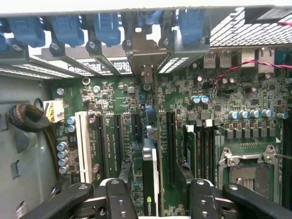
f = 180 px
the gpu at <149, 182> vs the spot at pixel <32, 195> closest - The gpu at <149, 182>.
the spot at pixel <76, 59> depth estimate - 0.113 metres.
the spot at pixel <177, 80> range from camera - 0.211 metres.
